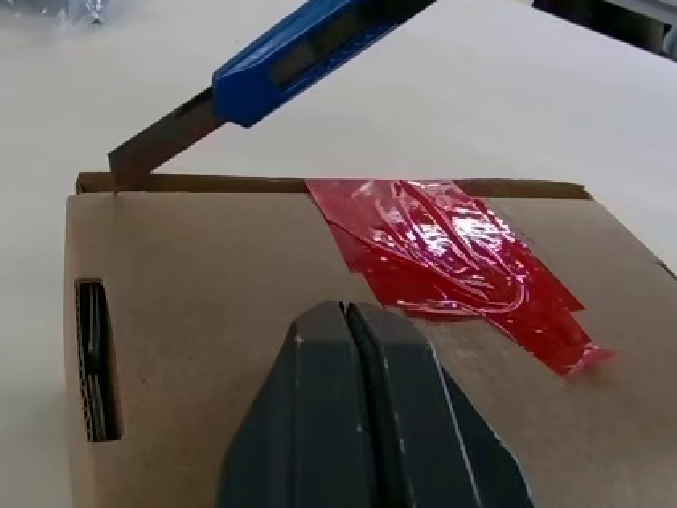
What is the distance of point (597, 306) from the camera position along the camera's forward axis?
0.143 metres

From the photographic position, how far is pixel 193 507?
79 mm

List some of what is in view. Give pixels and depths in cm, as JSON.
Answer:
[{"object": "blue cutter", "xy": [343, 16], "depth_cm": 12.3}]

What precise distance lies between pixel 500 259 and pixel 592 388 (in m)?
0.038

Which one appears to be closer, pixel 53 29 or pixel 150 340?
pixel 150 340

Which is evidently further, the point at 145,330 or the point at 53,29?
the point at 53,29

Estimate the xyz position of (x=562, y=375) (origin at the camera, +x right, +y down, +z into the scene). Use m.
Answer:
(0.042, 0.023, 0.121)

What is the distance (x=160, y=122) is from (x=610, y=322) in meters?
0.104

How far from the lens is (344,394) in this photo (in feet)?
0.229

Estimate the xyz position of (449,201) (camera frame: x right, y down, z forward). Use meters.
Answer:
(0.028, -0.013, 0.163)

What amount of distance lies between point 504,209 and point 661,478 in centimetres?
8.0

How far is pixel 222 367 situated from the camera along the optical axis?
100mm

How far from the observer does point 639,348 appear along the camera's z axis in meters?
0.134

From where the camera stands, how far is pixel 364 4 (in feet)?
0.402

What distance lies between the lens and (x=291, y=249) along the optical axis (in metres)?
0.131

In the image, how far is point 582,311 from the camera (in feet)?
0.461

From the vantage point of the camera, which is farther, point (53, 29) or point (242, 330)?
point (53, 29)

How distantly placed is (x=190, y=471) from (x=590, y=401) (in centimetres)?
7.4
